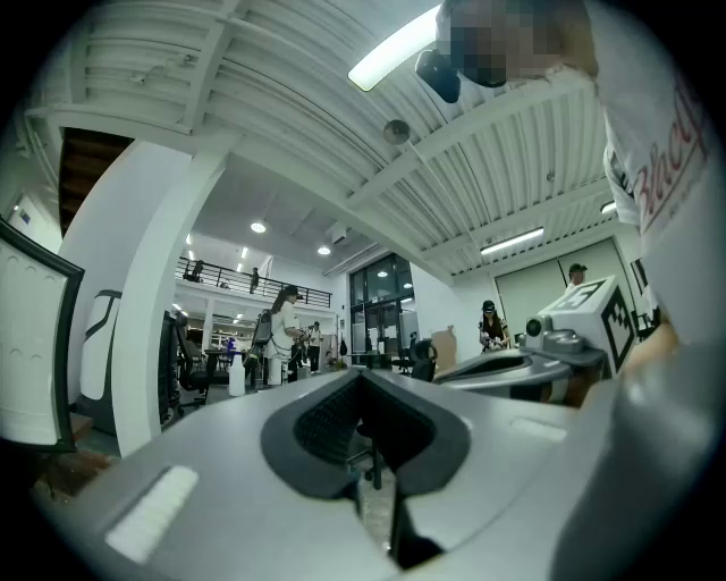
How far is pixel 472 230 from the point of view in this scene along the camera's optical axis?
257.8cm

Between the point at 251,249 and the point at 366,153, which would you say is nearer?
the point at 366,153

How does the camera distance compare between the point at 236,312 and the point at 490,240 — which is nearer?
the point at 490,240

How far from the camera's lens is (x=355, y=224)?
2099mm

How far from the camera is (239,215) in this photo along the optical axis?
194.31 inches

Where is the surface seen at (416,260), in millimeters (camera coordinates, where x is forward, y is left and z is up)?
(3070, -997, 536)

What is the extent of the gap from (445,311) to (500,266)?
6.365 ft

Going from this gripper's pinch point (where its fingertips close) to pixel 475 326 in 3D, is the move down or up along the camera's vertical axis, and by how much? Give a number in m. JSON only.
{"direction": "down", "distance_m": 0.907}

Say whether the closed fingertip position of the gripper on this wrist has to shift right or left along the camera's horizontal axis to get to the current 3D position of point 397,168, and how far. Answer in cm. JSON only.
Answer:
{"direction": "right", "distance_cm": 32.8}

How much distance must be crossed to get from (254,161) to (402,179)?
152.4cm

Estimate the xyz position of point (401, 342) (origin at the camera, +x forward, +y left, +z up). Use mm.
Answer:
(5670, -1302, -1822)

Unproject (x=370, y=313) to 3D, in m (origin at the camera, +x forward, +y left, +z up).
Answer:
(6.943, -0.297, -1.006)

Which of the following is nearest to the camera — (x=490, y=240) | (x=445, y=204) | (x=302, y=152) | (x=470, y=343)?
(x=302, y=152)

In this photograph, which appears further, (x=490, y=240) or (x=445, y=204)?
(x=490, y=240)

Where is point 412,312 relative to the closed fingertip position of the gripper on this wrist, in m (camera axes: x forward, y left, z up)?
(5.553, -1.665, -0.743)

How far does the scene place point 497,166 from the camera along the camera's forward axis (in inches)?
55.62

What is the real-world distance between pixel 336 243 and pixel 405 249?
3986mm

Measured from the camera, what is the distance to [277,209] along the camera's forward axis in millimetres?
5015

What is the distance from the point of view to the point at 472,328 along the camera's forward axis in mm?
3966

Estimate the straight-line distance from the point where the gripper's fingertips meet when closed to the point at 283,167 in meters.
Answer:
1.899

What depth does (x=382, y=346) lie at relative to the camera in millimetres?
2763

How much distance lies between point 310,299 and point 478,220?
21.595 ft

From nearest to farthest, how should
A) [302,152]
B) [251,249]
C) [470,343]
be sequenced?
[302,152] < [470,343] < [251,249]

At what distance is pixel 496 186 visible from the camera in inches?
66.22

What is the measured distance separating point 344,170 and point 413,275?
436.9 centimetres

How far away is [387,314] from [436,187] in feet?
16.673

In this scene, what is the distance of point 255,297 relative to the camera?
17.608ft
